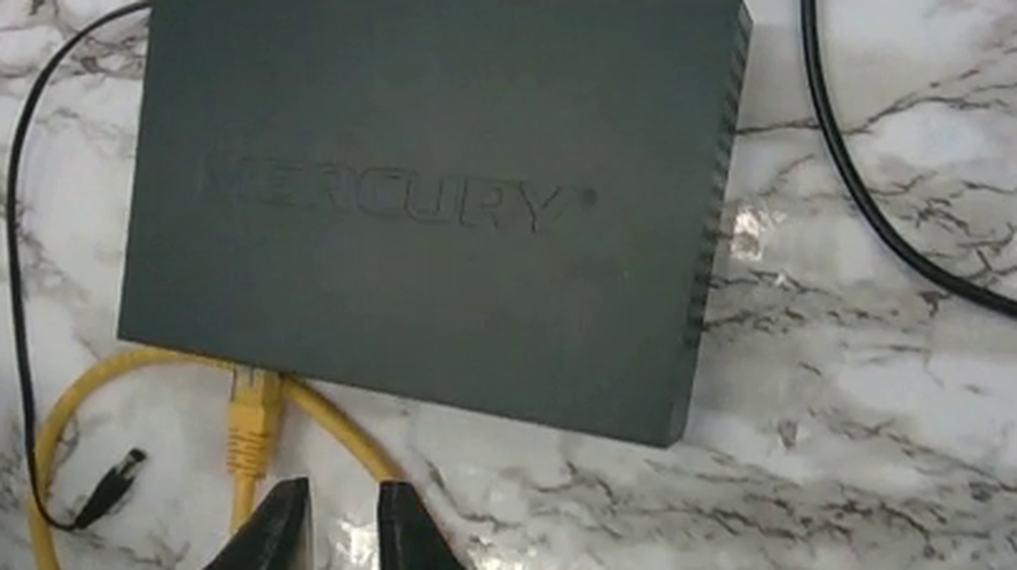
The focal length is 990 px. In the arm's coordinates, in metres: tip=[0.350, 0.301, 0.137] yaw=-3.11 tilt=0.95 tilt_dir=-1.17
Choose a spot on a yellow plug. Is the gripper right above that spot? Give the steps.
Yellow plug: at (257, 390)
Where the gripper would land: (569, 447)
Error right in the image ≈ -0.083 m
Error up in the image ≈ 0.015 m
Image right, in the arm's axes = (cos(yaw), sin(yaw)) = (cos(-3.11), sin(-3.11)) = (-1.000, -0.032)
Image up, in the arm's axes = (-sin(yaw), cos(yaw)) = (0.032, -1.000)
Move = error right × image right + error up × image up = -0.083 × (-1.000, -0.032) + 0.015 × (0.032, -1.000) = (0.083, -0.012) m
Goal = tip + move = (0.350, 0.301) + (0.083, -0.012) = (0.433, 0.289) m
Length of the move = √(0.083² + (-0.012)²) = 0.084 m
Lined up (within 0.02 m)? 0.084 ≥ 0.02, so no
